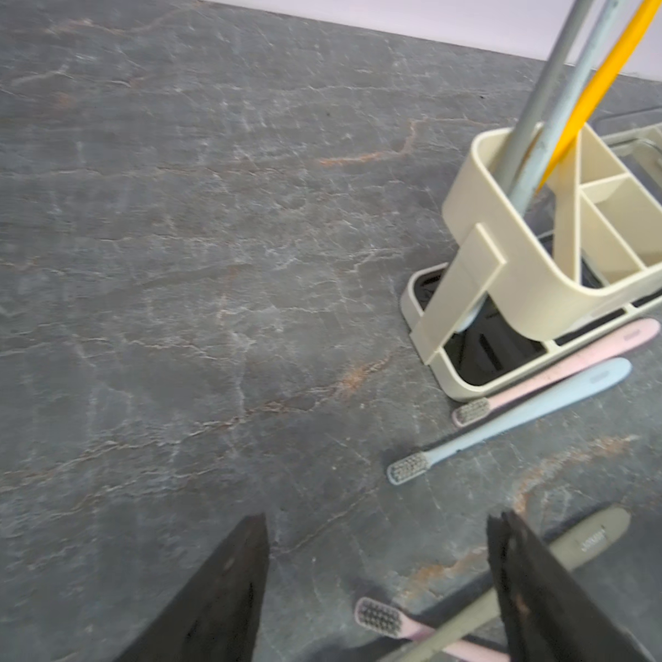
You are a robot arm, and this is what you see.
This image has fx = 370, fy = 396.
Calculate the tool-frame translation, excluding approach, that aligns the gripper with the pale pink toothbrush located at (384, 619). I need it in centimetres. Answer in a sentence.
In the plane perpendicular to the gripper's axis, the tool must move to align with the pale pink toothbrush located at (384, 619) by 0.5 cm to the right and 10.0 cm down.
how much further forward from the jaw tips to the pale pink toothbrush located at (384, 619)
I need it in centimetres. Answer in a sentence.
The pale pink toothbrush located at (384, 619) lies ahead of the gripper tips, along the gripper axis, by 3.3 cm.
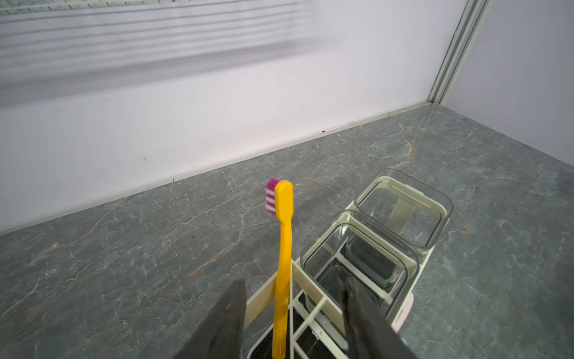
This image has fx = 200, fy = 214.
Calculate the tool-frame translation, excluding approach, that aligns the gripper with the toothbrush. I need it in centimetres. Answer in a sentence.
In the plane perpendicular to the gripper's axis, the tool must move to align with the toothbrush by 0.6 cm to the left and 2.7 cm up.
how much further forward from the jaw tips to the toothbrush
I need it in centimetres. Answer in a sentence.
The toothbrush lies ahead of the gripper tips, along the gripper axis, by 4.2 cm.
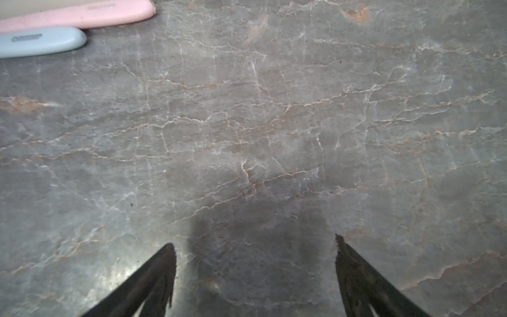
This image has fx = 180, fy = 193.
Calculate the tool-frame translation, excluding approach, that aligns the gripper with the pink handle. I need it in centimetres. Answer in a sentence.
In the plane perpendicular to the gripper's axis, the tool must move to align with the pink handle by 10.2 cm to the left and 11.3 cm up.
how much further forward from the jaw tips to the pink handle
I need it in centimetres. Answer in a sentence.
The pink handle lies ahead of the gripper tips, along the gripper axis, by 8.3 cm.
